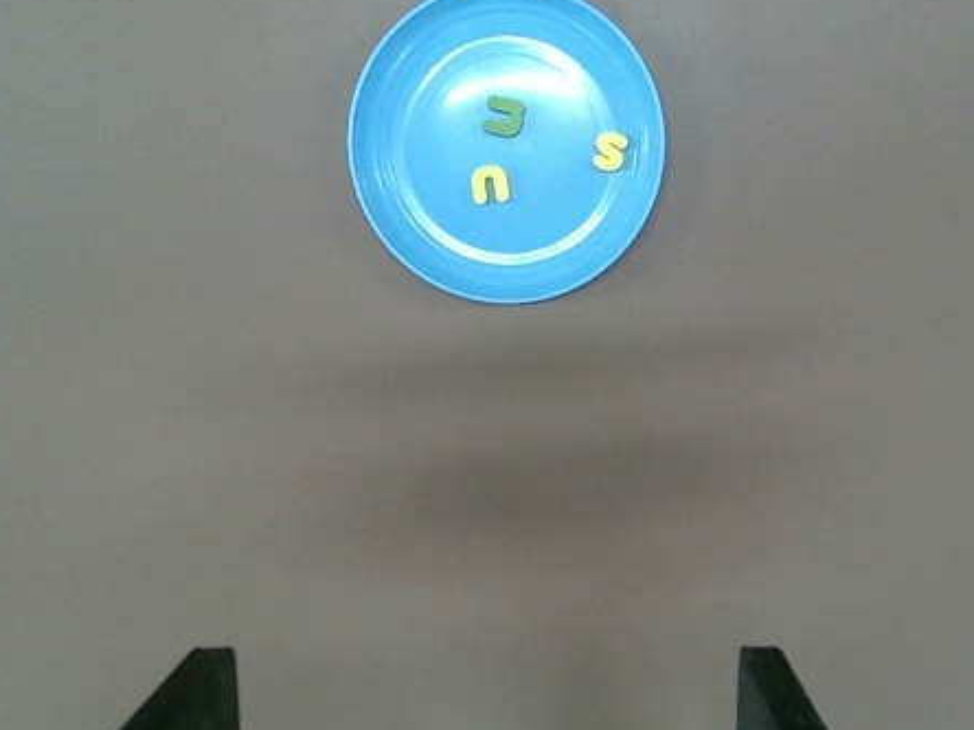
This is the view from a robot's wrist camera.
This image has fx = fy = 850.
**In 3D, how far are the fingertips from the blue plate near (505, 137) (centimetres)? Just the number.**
42.8

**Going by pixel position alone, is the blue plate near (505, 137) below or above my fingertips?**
above

